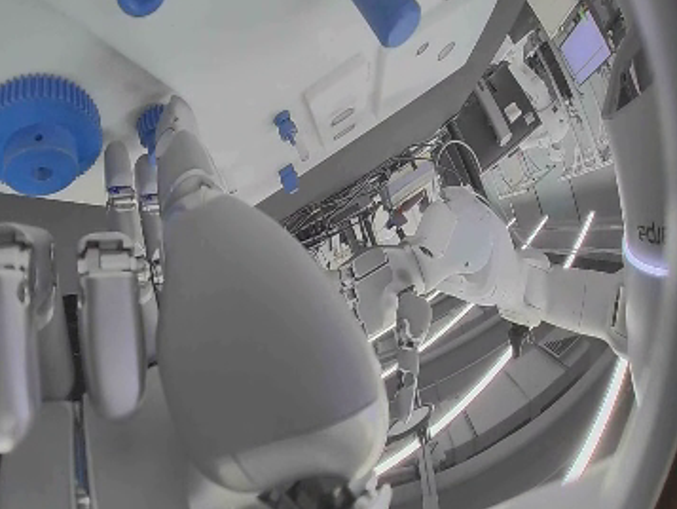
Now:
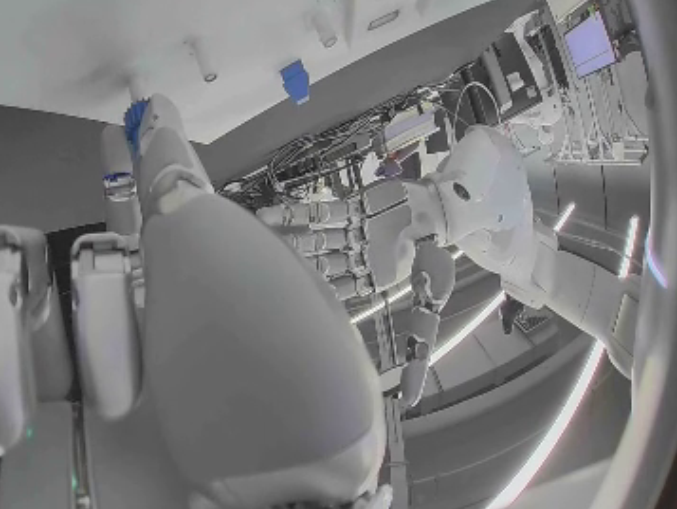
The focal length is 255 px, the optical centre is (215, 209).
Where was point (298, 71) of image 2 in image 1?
[290, 170]
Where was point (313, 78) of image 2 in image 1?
[301, 173]
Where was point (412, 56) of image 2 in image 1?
[387, 133]
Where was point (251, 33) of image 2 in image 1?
[254, 160]
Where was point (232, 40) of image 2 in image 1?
[243, 166]
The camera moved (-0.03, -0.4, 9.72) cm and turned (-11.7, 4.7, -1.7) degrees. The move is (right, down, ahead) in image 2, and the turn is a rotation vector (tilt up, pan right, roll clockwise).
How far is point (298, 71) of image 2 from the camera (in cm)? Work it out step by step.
Same point in image 1: (290, 170)
Lens distortion: too large to triangulate
Depth ≈ 17.9 cm
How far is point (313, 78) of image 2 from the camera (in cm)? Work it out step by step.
Same point in image 1: (301, 173)
Lens distortion: too large to triangulate
Depth ≈ 22.5 cm
